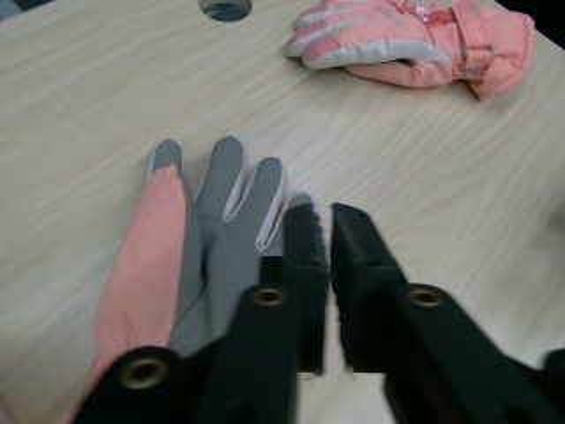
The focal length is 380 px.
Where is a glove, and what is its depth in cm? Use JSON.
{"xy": [405, 45], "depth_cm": 30.1}
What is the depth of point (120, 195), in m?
0.263
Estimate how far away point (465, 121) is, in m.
0.337
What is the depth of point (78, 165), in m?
0.268
